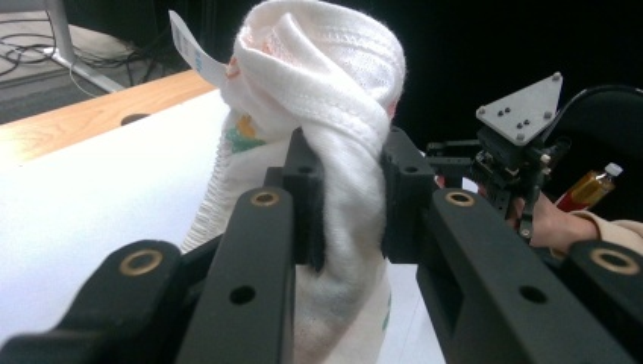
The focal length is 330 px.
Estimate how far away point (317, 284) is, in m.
0.094
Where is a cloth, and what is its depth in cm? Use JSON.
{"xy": [334, 128], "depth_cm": 9.4}
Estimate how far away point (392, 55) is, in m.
0.104
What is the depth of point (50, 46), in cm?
167.0
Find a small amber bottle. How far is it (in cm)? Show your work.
Location: (587, 185)
Opposite edges: (581, 178), (600, 199)
Span in the image = sqrt((600 - 581)^2 + (199 - 178)^2) = 28 px
Physical span ≈ 7.2 cm
Distance = focal length * physical span / span in the image = 330 * 7.2 / 28 = 84.9 cm
